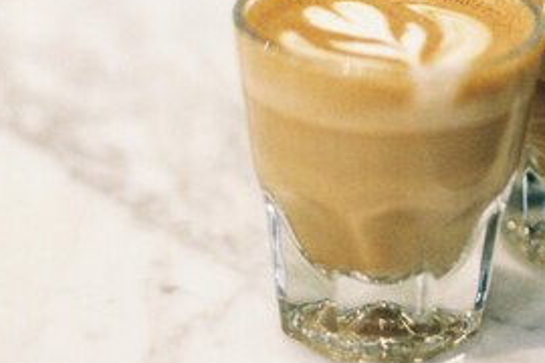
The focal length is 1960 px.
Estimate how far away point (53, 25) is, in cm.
67.8
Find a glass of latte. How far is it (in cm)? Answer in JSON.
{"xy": [384, 146], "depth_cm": 45.6}
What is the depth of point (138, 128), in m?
0.600
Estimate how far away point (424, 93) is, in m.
0.451
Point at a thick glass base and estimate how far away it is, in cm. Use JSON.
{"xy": [382, 303], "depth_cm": 48.4}
